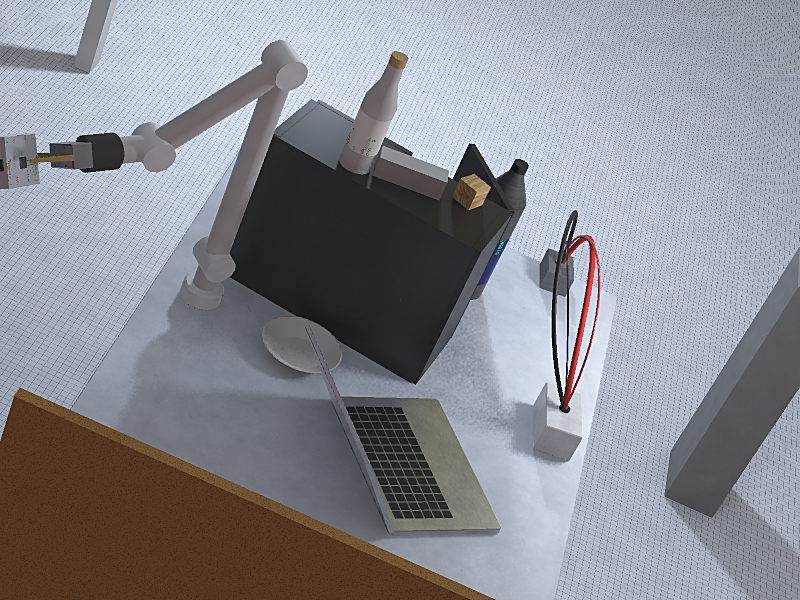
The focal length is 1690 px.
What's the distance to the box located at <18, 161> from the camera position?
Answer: Approximately 2.6 m.
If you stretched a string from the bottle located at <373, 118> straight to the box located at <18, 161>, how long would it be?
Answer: Approximately 0.6 m.
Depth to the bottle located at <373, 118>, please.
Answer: Approximately 2.9 m.
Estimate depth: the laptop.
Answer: Approximately 2.9 m.
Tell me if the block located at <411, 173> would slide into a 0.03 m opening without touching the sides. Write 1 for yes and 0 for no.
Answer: 0
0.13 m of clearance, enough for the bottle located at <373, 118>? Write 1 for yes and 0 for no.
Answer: 1
